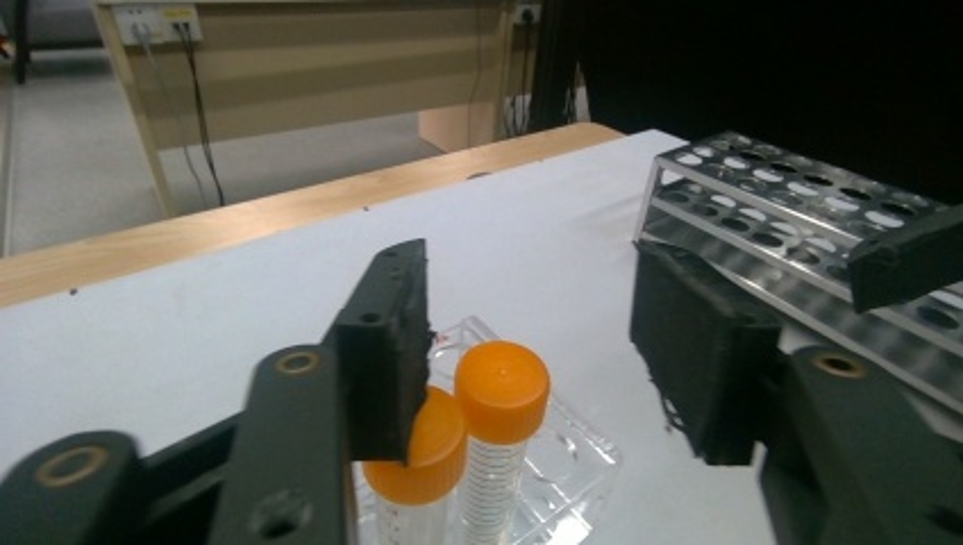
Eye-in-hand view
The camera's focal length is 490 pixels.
The real width of the orange cap at x=503, y=387 is roughly 20 millimetres.
The photo places the metal rack at x=773, y=212 at a depth of 293 millimetres.
Of the orange cap at x=503, y=387 and the orange-capped tube at x=412, y=487, the one nearer the lens is the orange-capped tube.
